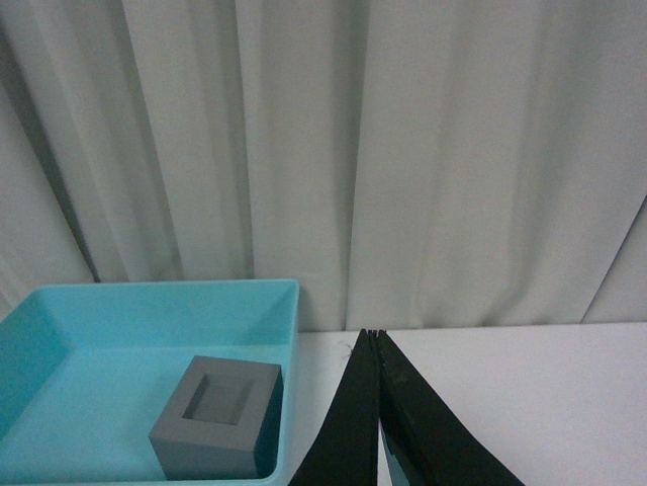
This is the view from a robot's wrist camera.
**Question:** Find the depth of the spot at pixel [468, 299]. I need it in inches. Roughly is fine.
**Answer:** ~21 inches

**Question:** What's the as-the-crow-flies distance from the spot at pixel [52, 357] to the spot at pixel [468, 299] in inches? Roughly is fine.
**Answer:** ~21 inches

**Question:** What depth does the camera see the spot at pixel [272, 325] at in inches? Roughly is fine.
**Answer:** ~20 inches

**Question:** Where along the depth axis is the spot at pixel [559, 318], counting from the camera in inches? Roughly is fine.
**Answer:** ~21 inches

**Question:** In this image, is the spot at pixel [40, 172] over 8 inches away from the camera? (yes/no)
**Answer:** yes

**Question:** Estimate the camera's range to the spot at pixel [255, 264]. I need it in inches. Roughly is fine.
**Answer:** ~19 inches

**Question:** Is the spot at pixel [52, 357] less than 8 inches away from where the picture was taken? (yes/no)
**Answer:** no

**Question:** Say the depth of the spot at pixel [124, 360]. I need it in inches. Roughly is fine.
**Answer:** ~20 inches

